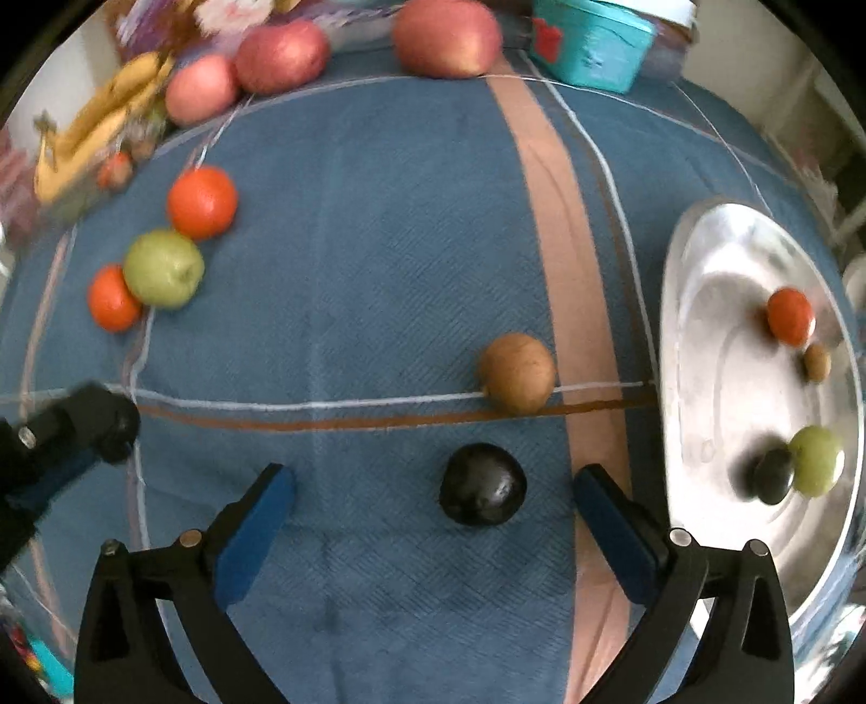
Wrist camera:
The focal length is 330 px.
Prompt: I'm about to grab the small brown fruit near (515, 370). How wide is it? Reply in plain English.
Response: Measured across, the small brown fruit near (515, 370) comes to 2.5 centimetres.

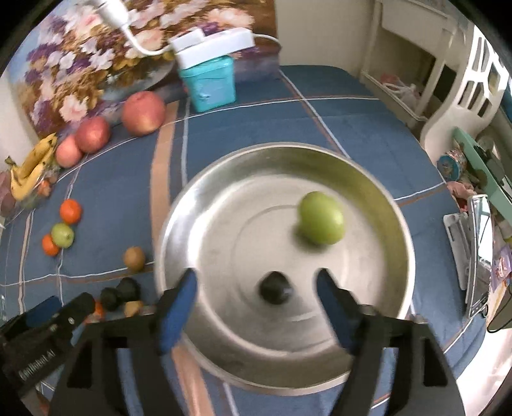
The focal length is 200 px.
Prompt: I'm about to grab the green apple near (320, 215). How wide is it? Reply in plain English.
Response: Measured across, the green apple near (320, 215) comes to 3.8 centimetres.

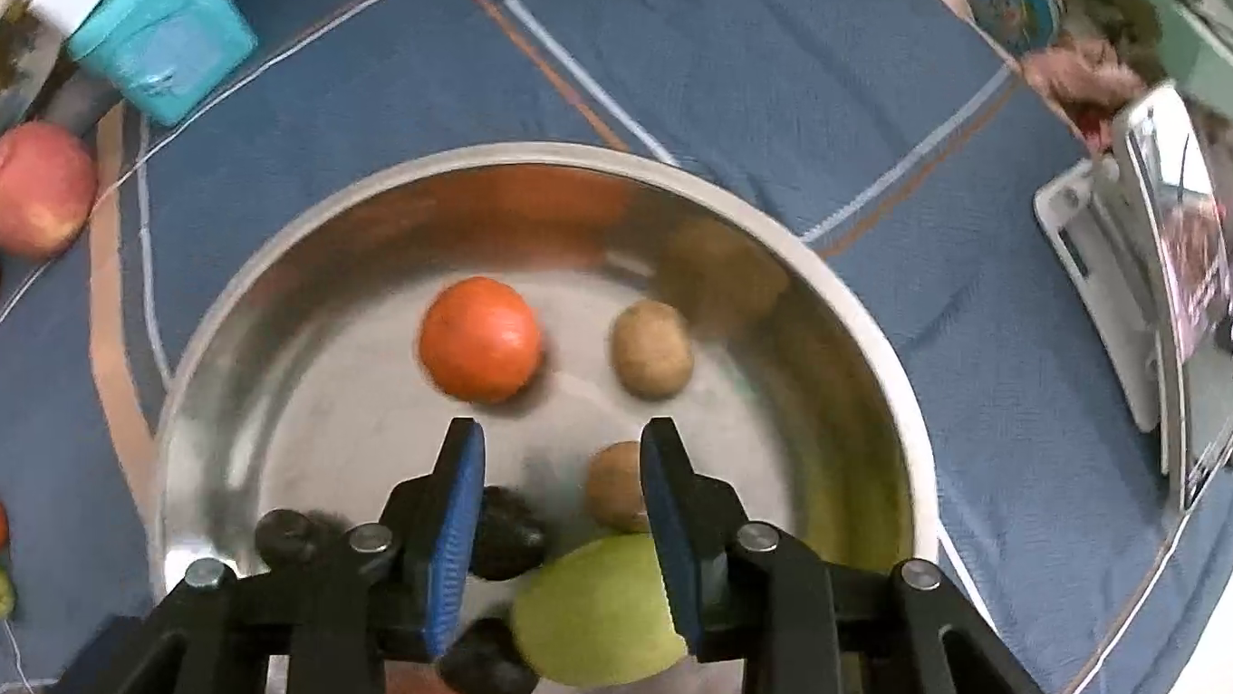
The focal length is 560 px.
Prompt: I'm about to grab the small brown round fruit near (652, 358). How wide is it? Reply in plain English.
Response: Measured across, the small brown round fruit near (652, 358) comes to 2.2 centimetres.

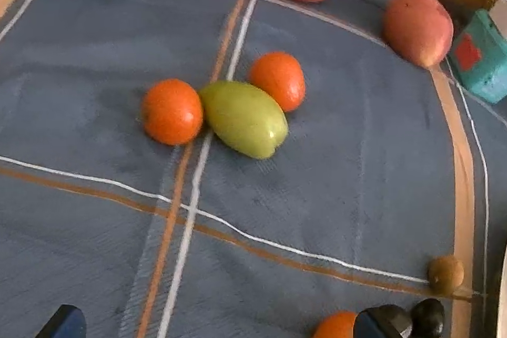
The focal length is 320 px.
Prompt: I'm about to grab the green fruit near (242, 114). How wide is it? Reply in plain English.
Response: Measured across, the green fruit near (242, 114) comes to 3.6 centimetres.

